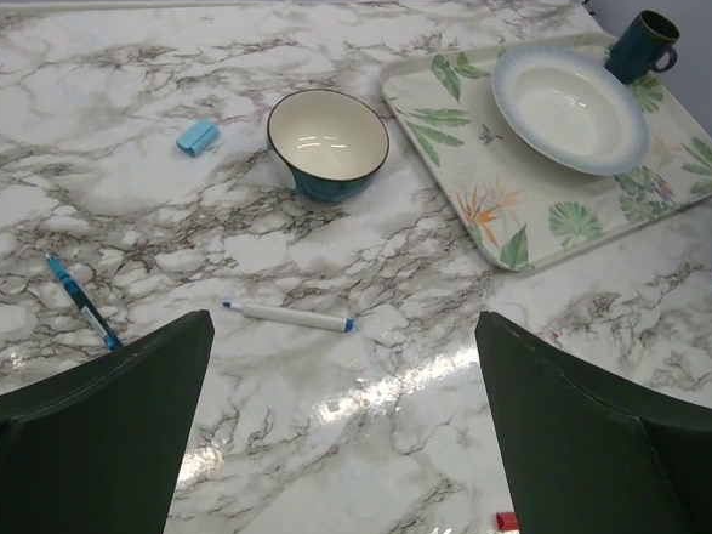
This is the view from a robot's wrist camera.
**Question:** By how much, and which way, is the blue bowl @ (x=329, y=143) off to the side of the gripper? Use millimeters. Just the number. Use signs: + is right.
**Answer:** -28

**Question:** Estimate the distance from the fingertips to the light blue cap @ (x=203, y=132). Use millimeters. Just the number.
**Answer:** 382

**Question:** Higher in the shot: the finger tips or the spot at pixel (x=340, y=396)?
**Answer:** the finger tips

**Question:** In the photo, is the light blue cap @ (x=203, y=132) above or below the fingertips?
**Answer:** above

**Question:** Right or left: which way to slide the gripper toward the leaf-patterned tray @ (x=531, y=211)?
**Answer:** right

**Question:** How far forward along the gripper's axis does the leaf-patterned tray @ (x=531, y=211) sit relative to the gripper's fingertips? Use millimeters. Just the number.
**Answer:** 306

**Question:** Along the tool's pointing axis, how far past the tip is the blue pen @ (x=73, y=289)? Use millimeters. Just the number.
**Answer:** 144

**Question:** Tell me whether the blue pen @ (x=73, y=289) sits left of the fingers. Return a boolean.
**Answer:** true

